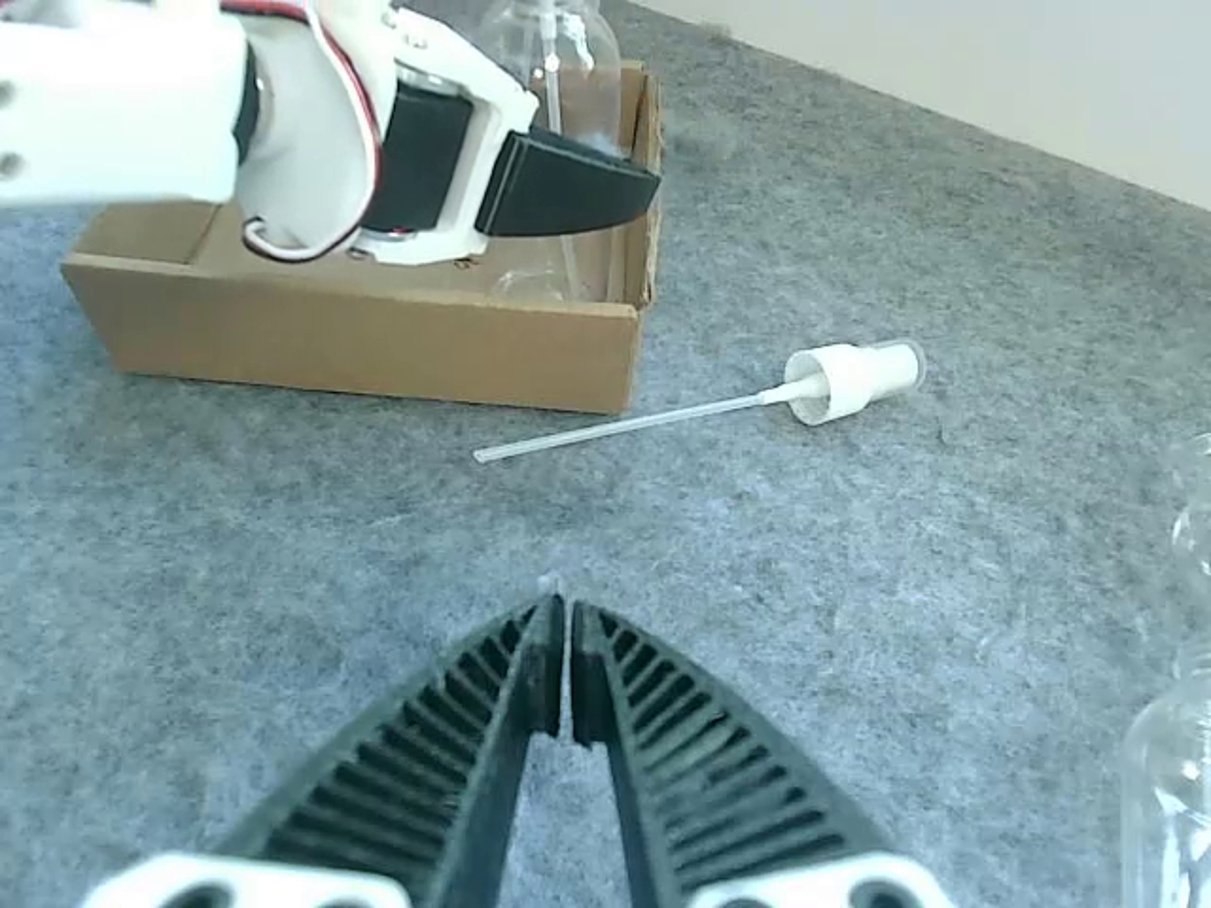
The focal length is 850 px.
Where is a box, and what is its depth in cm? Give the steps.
Location: (178, 301)
Edge pixels: (82, 307), (644, 309)
Apparent span = sqrt((644 - 82)^2 + (309 - 307)^2) = 562 px
Real span: about 15.1 cm
Depth = focal length * real span / apparent span = 850 * 15.1 / 562 = 22.8 cm
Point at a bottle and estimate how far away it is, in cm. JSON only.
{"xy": [557, 46], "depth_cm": 22.1}
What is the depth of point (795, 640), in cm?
21.4
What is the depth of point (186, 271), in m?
0.22
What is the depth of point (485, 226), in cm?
18.7
